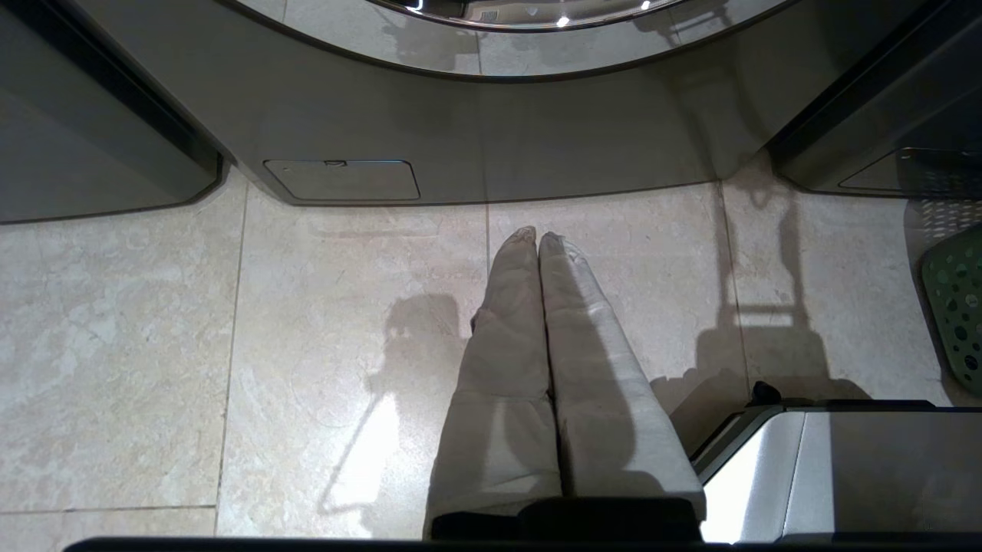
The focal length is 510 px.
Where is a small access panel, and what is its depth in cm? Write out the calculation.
Position in the image: (342, 180)
Edge pixels: (278, 181), (416, 182)
Size in pixels = √((416 − 278)² + (182 − 181)²) = 138 px
Real size ≈ 16.4 cm
Depth = focal length × real size ÷ size in pixels = 510 × 16.4 ÷ 138 = 60.6 cm
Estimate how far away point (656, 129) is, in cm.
53.1
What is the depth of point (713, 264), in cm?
68.9
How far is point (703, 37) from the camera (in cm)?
38.8
